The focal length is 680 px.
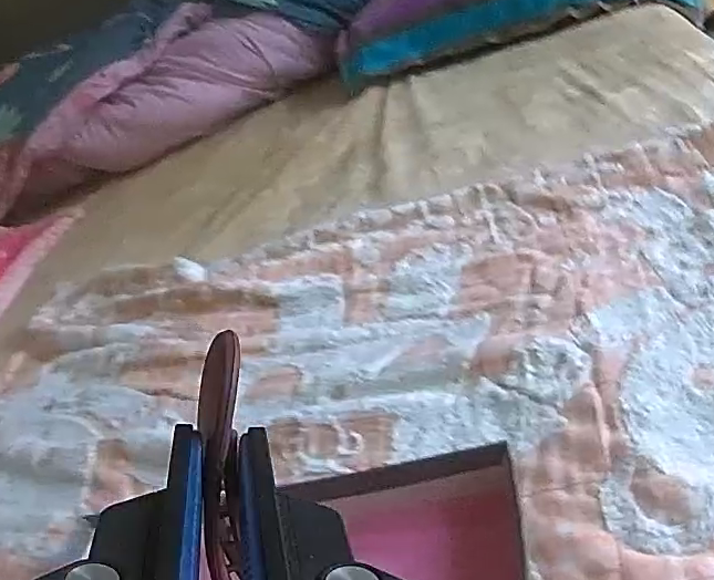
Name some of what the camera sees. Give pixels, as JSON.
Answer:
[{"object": "dark brown hair clip", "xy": [221, 396]}]

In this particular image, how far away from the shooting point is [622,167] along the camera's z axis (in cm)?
60.6

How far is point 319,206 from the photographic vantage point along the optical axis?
32.78 inches

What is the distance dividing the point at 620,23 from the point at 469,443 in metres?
0.804

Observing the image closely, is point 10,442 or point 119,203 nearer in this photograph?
point 10,442

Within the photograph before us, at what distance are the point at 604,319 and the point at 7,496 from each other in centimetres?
53.0

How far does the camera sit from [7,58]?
79.57 inches

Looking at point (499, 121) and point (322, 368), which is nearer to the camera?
point (322, 368)

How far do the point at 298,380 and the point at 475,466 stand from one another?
21.0 cm

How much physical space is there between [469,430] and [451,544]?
3.66 inches

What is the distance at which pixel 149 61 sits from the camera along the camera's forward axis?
1284 mm

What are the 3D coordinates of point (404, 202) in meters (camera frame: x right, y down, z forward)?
(0.054, -0.096, 0.749)

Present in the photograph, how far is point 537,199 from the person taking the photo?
634mm

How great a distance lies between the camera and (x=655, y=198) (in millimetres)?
565

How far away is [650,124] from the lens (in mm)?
675

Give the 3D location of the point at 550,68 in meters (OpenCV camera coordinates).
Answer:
(0.288, -0.310, 0.913)

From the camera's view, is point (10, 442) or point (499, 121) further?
point (499, 121)

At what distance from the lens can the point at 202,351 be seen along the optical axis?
0.622 m
